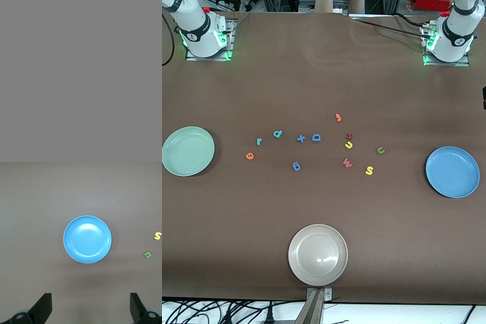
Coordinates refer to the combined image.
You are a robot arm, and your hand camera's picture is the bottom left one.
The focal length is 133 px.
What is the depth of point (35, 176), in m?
0.535
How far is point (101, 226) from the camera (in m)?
0.551
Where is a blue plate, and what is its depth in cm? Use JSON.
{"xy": [87, 239], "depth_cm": 56.3}
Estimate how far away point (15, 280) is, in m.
0.592
